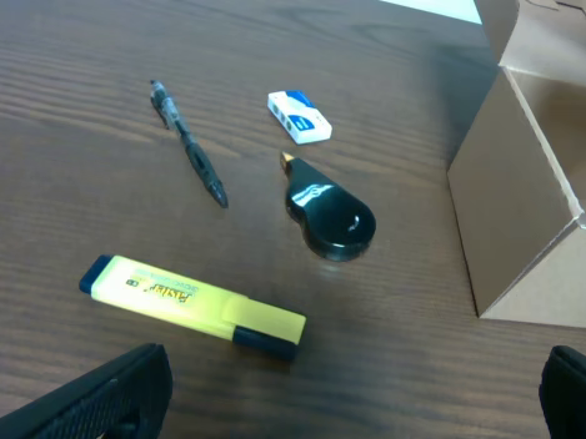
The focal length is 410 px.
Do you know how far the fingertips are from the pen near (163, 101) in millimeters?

Approximately 287 mm

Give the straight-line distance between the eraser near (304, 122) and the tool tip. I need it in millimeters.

Approximately 250 mm

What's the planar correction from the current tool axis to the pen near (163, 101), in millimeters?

145 mm to the left and 22 mm up

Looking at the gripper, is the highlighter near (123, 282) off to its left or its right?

Left

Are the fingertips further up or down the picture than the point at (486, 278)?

Down

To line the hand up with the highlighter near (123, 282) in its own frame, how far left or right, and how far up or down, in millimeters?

117 mm to the left and 45 mm down

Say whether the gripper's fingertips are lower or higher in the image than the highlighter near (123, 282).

Lower

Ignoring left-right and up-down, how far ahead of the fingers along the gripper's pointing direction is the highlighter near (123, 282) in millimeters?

Approximately 101 mm

